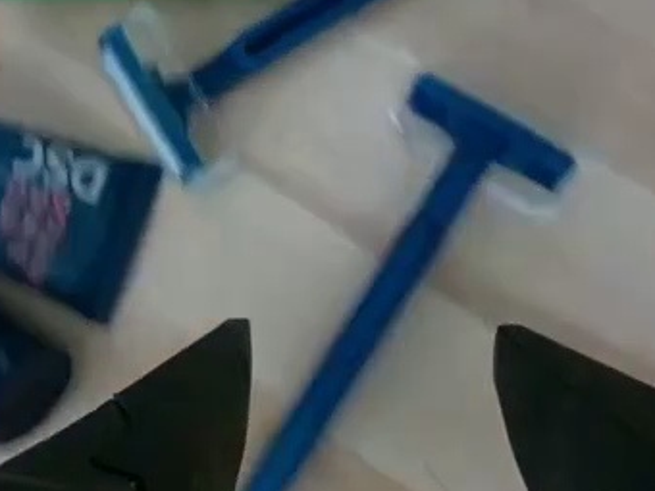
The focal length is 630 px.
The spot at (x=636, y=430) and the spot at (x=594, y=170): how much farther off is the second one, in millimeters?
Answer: Around 77 mm
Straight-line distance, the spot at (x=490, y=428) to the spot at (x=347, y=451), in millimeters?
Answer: Around 35 mm
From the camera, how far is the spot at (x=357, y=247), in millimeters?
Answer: Around 154 mm
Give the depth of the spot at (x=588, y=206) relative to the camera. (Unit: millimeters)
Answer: Around 146 mm
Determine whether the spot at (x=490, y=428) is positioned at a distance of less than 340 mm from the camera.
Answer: Yes
